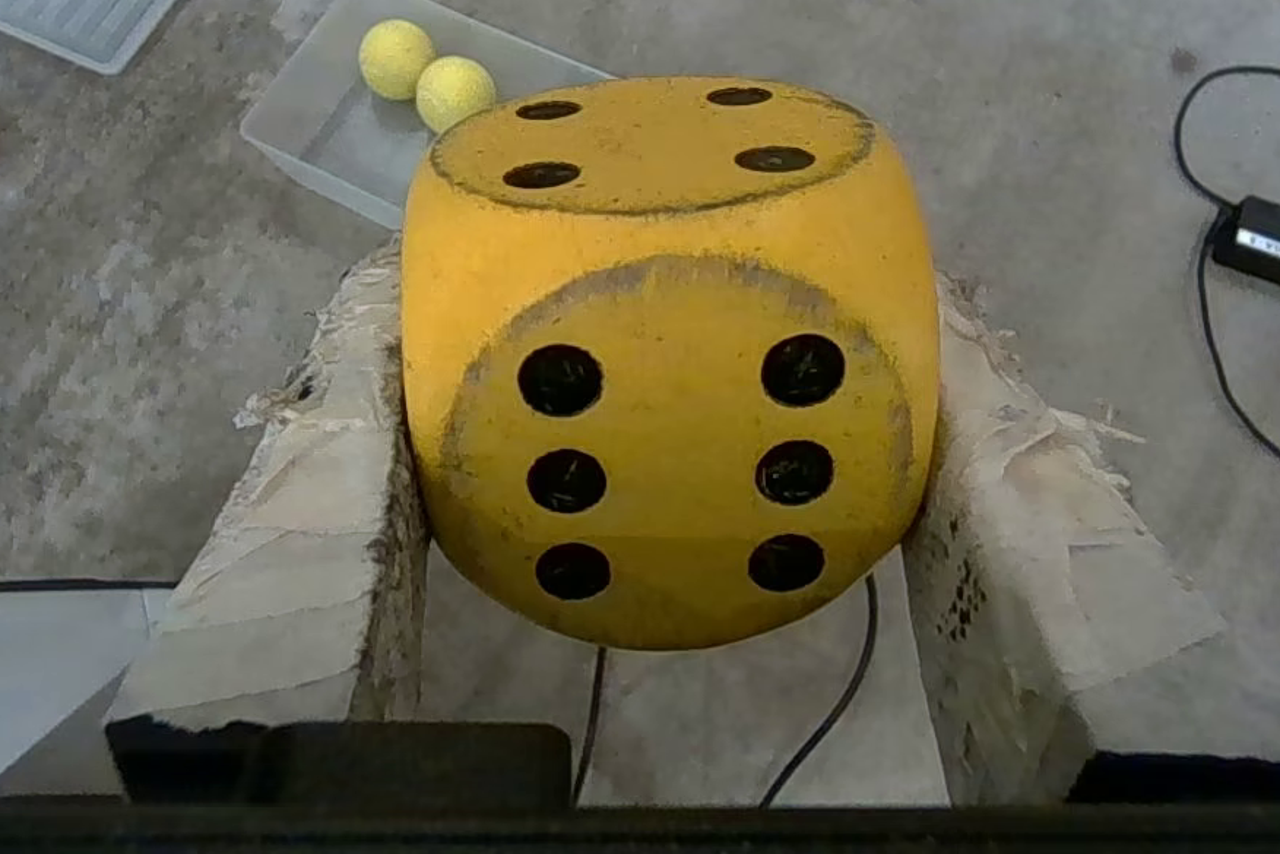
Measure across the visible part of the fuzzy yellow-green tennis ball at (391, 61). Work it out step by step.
Actual size ≈ 6.5 cm
Endpoints: (375, 91), (413, 23)
Apparent size = √((413 − 375)² + (91 − 23)²) = 78 px
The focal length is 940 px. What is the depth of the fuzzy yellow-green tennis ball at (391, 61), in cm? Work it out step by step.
Depth = focal length × actual size / apparent size = 940 × 6.5 / 78 = 78.3 cm
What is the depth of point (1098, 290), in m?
0.729
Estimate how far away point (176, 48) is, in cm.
88.1
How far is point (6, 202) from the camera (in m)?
0.835
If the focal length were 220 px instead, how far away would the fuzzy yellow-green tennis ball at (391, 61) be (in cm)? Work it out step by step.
Depth = focal length × actual size / apparent size = 220 × 6.5 / 78 = 18.3 cm
